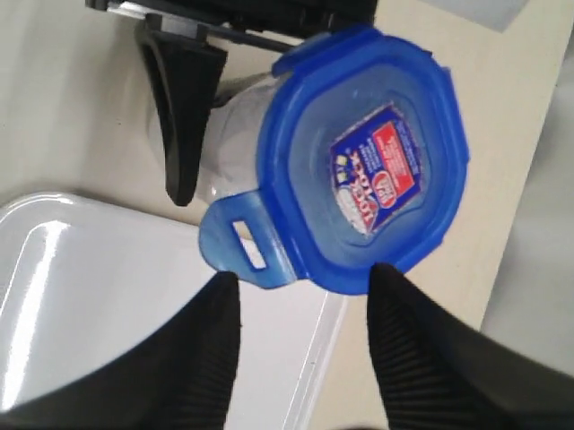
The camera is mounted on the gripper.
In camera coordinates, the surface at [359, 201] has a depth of 15 centimeters.
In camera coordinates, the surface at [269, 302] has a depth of 37 centimeters.
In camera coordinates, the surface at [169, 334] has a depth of 8 centimeters.
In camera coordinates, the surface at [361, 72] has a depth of 15 centimeters.
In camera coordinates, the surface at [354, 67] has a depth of 15 centimeters.
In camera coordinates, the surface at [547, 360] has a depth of 47 centimeters.
